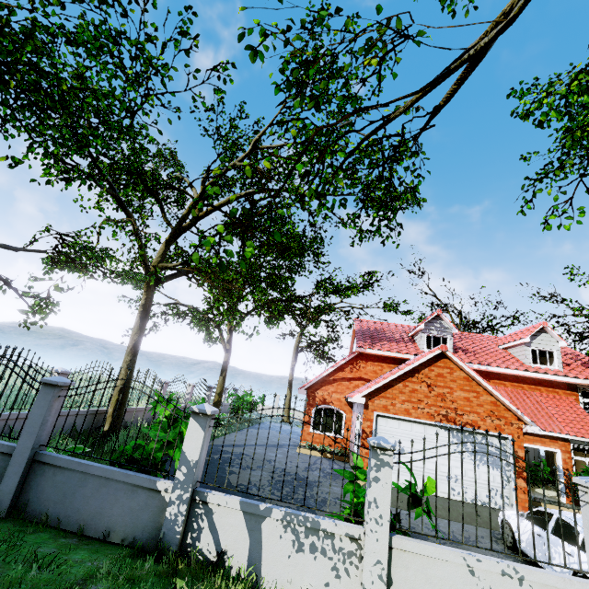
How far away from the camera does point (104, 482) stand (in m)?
5.39

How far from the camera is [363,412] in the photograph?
40.1 ft

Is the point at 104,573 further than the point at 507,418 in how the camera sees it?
No

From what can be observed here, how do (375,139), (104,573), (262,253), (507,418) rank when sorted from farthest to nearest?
(262,253), (507,418), (375,139), (104,573)

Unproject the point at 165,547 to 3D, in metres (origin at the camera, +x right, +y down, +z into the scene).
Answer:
(-2.11, 4.11, 4.80)

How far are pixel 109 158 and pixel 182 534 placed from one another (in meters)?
13.8

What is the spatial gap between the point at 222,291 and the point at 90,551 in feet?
25.6

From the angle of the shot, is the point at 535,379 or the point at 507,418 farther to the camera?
the point at 535,379

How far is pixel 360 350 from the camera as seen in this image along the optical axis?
60.0ft

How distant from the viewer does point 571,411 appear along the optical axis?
15578mm

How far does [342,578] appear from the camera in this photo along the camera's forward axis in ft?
14.9

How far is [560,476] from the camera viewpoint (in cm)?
1390

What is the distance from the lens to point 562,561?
250 inches

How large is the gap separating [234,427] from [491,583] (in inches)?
712

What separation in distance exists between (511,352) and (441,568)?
18.9m

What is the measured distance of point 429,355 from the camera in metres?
12.4

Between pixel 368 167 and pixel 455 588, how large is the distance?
7450 mm

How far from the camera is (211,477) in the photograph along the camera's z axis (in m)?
9.86

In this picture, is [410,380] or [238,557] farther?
[410,380]

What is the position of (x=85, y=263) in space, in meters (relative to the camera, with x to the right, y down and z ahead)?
(-3.71, -0.55, 5.21)

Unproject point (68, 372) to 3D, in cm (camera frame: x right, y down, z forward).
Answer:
(-762, 262, 994)

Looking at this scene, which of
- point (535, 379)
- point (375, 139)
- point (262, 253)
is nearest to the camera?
point (375, 139)

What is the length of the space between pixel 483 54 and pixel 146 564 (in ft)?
27.5
